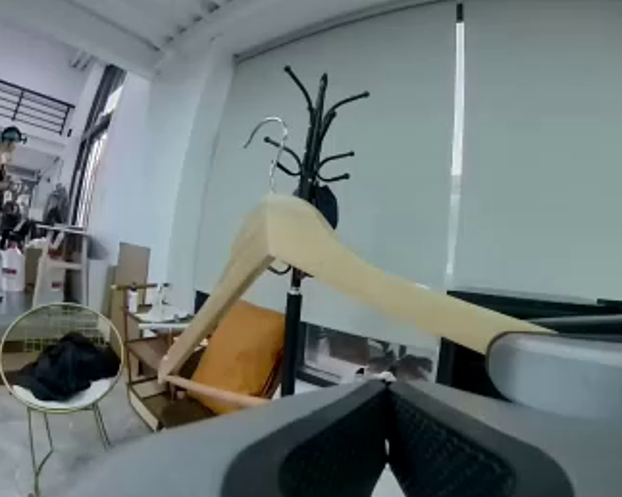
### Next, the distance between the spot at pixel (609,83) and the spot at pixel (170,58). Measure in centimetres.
334.4 centimetres

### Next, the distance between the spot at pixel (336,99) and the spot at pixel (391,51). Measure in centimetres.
41.2 centimetres

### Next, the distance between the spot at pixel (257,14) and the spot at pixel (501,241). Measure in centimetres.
218.0 centimetres

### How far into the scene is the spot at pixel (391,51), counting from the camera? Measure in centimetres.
135.6 centimetres

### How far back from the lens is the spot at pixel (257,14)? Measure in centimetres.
178.5 centimetres

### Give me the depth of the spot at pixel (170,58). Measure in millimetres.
2484 millimetres

